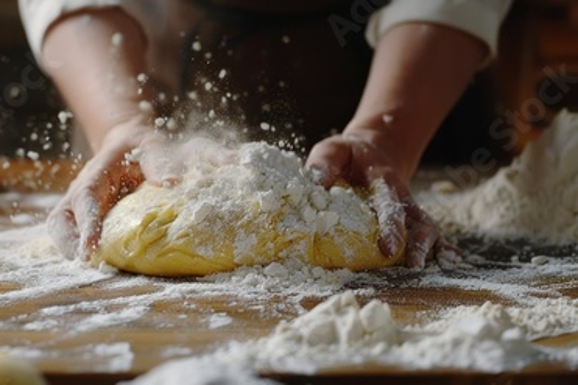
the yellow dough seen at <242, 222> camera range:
137 centimetres.
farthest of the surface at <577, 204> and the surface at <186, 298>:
The surface at <577, 204>.
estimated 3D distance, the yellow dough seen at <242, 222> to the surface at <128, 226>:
10 centimetres.
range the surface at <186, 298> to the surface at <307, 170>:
20 centimetres.
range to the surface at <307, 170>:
142 centimetres.
